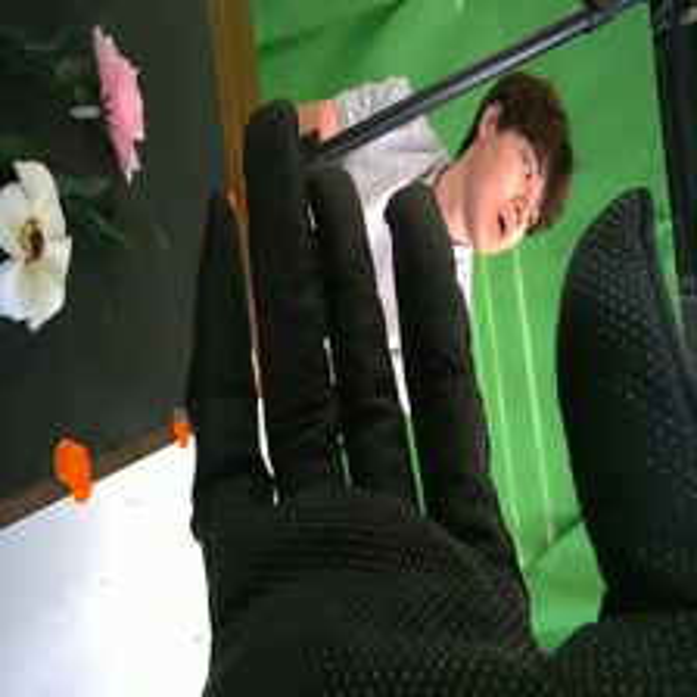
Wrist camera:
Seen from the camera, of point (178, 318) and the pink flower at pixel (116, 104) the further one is point (178, 318).
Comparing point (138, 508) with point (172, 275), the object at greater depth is point (172, 275).
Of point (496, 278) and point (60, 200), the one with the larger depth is point (496, 278).
